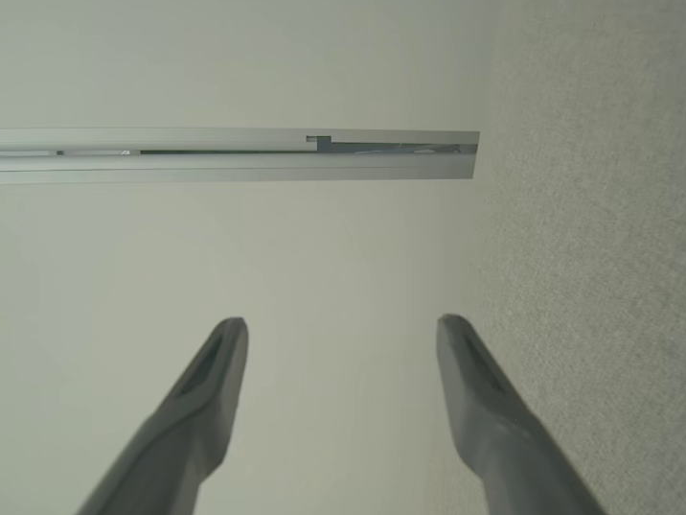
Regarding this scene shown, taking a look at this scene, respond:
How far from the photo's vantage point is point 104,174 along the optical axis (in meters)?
0.68

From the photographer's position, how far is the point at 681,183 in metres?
0.16

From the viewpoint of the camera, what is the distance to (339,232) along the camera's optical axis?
740 mm

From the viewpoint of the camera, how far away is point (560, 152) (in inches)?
9.39

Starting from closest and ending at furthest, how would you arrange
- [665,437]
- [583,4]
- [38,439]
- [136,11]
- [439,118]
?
[665,437] → [583,4] → [136,11] → [439,118] → [38,439]

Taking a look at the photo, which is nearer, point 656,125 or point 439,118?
point 656,125

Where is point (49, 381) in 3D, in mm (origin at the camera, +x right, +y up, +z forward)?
(-533, -224, 832)

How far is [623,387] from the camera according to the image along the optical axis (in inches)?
7.22

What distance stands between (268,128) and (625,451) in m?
0.60

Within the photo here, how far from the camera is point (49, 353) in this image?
80.6 centimetres

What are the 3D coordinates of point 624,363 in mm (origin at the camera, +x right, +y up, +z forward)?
(110, -42, 183)

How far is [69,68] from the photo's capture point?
2.044 feet

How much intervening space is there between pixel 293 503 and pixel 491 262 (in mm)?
897

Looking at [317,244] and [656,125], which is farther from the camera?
[317,244]

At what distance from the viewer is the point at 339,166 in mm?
701

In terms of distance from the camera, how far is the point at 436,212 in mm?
735

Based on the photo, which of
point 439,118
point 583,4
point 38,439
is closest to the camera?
point 583,4

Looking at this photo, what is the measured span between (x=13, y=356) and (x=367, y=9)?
80.2cm

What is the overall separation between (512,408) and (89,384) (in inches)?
36.68

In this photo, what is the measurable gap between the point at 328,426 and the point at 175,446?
89.7 cm

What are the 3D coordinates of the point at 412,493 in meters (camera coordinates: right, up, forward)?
(0.153, -0.520, 1.009)

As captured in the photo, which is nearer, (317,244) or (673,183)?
(673,183)

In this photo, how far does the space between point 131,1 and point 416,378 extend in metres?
0.73
